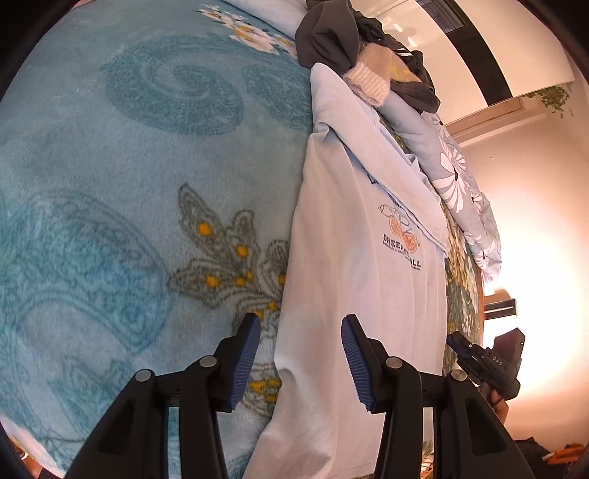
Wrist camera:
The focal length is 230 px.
- Under 53 cm from the camera, the surface at column 374, row 149? (Y/N)
- Y
- Compute the depth of the surface at column 381, row 166 in camera coordinates. Roughly is fine. Answer in a sentence.
- From where the picture was taken, the surface at column 381, row 166 is about 26 cm away.
- how far away is the surface at column 175, row 146 from the camera in this shot
Roughly is fine. Answer in a sentence.
- From where the picture was taken, the surface at column 175, row 146 is about 11 cm away.
- please estimate depth for the surface at column 168, row 273
Roughly is fine. Answer in a sentence.
- Measured from the camera, the surface at column 168, row 273 is 10 cm away.
- Could you figure out which of the surface at column 304, row 265 and the surface at column 452, row 235 is farther away? Answer in a sentence.
- Comparing the surface at column 452, row 235 and the surface at column 304, row 265, the more distant object is the surface at column 452, row 235.
- Tell me the distance between the camera and the surface at column 348, row 413. Roughly is fine. Answer in a sentence.
- The distance from the camera to the surface at column 348, row 413 is 15 cm.
- Can you estimate how far the surface at column 304, row 265 is from the surface at column 168, row 273? Roughly is fine. Answer in a sentence.
- The vector from the surface at column 168, row 273 to the surface at column 304, row 265 has a length of 9 cm.
